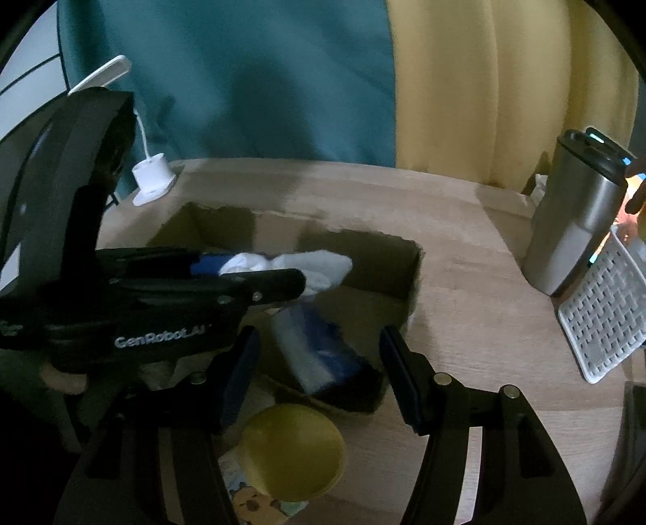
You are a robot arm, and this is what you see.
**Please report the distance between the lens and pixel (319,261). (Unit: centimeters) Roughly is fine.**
Seen from the camera, pixel (319,261) lies at a depth of 17 cm.

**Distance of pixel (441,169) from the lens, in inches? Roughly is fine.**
The camera is separated from pixel (441,169) by 14 in.

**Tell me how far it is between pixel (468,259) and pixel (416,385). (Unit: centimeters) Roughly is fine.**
As the crow flies, pixel (468,259) to pixel (416,385) is 22 cm.

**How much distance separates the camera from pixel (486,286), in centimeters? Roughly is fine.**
From the viewpoint of this photo, pixel (486,286) is 22 cm away.

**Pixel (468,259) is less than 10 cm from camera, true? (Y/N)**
N

